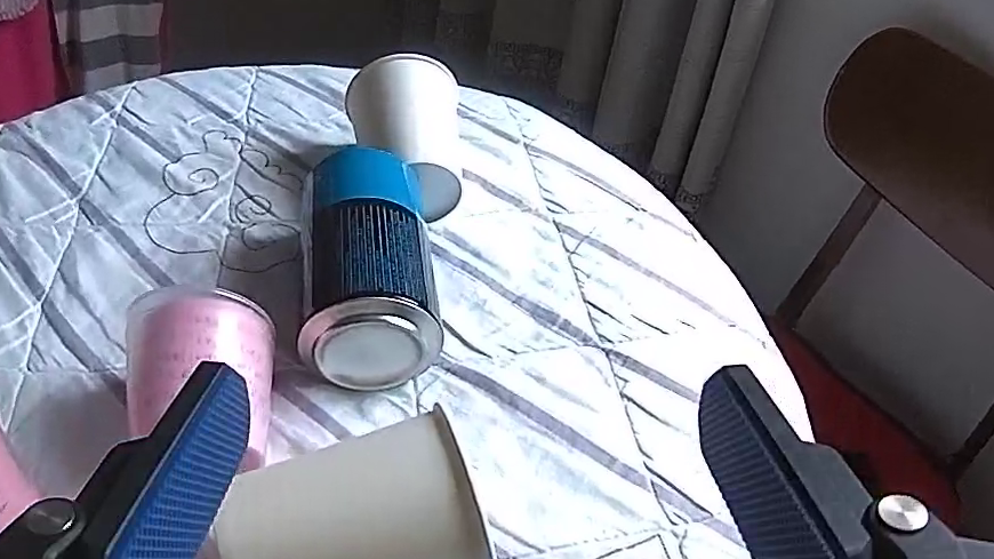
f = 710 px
Query: From the point of view of a person staring straight into this camera, is the pink cup at pixel column 182, row 329 toward their right or left?
Result: right
Query: If the white paper cup at pixel column 366, row 520 drifted to the left in the image and the pink cup at pixel column 182, row 329 didn't move, would the two get closer horizontally?
Result: yes
